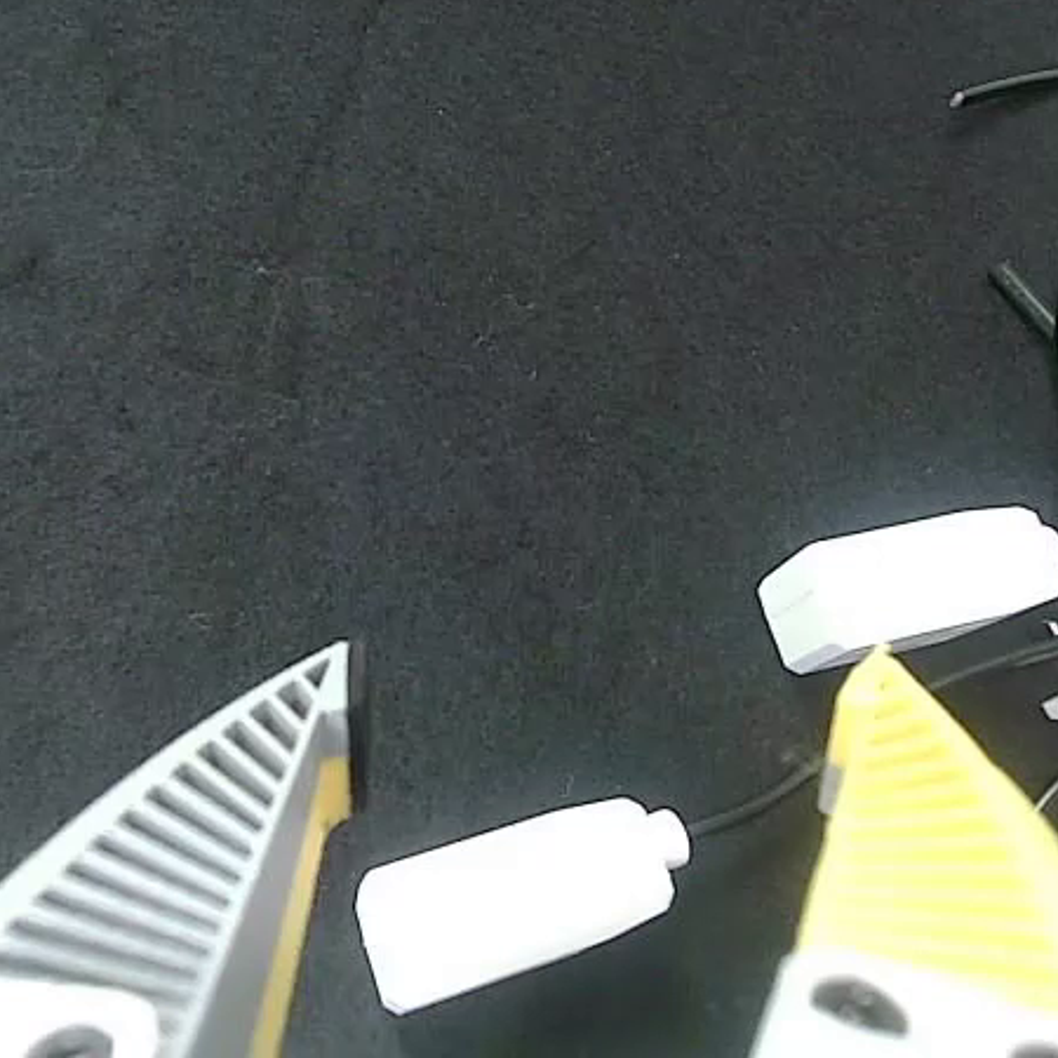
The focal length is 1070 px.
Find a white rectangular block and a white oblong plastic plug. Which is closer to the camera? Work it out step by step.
White rectangular block: at (911, 584), depth ≈ 19.1 cm
White oblong plastic plug: at (513, 899), depth ≈ 16.3 cm
Depths: 16.3 < 19.1
Closer: white oblong plastic plug
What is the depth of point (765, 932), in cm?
19.4
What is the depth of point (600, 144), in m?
0.262
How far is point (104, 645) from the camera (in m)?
0.203
